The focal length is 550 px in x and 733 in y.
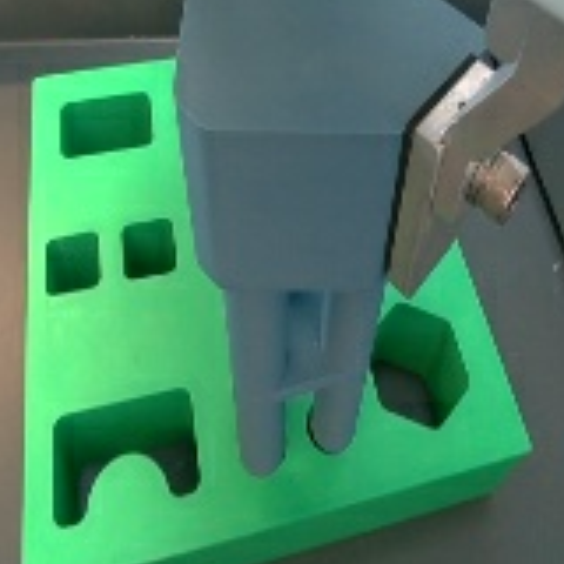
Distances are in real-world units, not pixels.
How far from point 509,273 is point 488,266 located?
14 millimetres

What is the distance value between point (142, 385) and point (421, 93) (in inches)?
7.35

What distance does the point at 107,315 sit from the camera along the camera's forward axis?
274 mm

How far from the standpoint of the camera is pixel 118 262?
0.944 feet

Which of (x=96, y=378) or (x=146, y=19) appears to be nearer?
(x=96, y=378)

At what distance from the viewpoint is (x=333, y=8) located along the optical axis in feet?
0.41

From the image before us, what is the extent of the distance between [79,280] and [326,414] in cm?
16.9

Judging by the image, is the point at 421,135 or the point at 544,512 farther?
the point at 544,512

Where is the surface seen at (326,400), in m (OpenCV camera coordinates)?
(0.017, 0.033, 0.208)

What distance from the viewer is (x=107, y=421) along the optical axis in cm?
26.4

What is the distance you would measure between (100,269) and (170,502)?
0.12 metres

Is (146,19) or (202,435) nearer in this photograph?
(202,435)

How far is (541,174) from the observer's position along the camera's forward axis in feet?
1.30

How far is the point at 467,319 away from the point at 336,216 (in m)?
0.18

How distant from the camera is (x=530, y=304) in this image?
355 mm

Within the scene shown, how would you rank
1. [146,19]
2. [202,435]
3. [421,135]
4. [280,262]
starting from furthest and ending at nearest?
[146,19], [202,435], [280,262], [421,135]

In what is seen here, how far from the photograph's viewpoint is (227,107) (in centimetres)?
11.1

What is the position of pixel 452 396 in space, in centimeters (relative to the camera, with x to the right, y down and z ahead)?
(9.1, 4.6, 29.3)

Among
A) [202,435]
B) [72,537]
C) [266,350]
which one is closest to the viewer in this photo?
[266,350]

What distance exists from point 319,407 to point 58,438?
0.403ft

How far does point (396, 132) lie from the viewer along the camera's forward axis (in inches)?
4.34

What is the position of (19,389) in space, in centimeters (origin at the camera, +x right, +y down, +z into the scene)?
(-14.6, 4.5, 30.8)

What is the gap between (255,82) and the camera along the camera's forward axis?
11.4 cm
